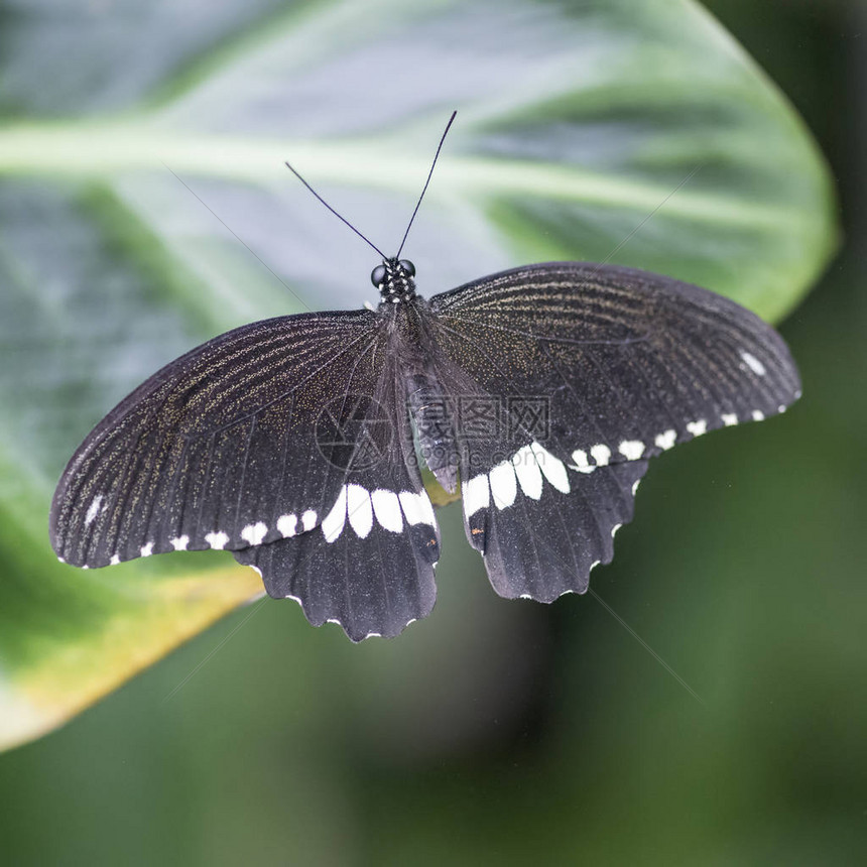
Q1. How far from the camera would you say the black butterfly is? Roughly is fine.
A1. Approximately 15 centimeters

Q2. Please give distance of the spot at (x=822, y=575) from the black butterfly at pixel (x=444, y=399). Roughly is fine.
A2. Approximately 6 centimeters

Q3. Quick check: how far is the spot at (x=765, y=667) from the spot at (x=218, y=36)? Roughly is fine.
A3. Approximately 11 centimeters

Q4. Estimate the camera's range to the spot at (x=623, y=224). Roughly is fine.
A4. Approximately 16 centimeters

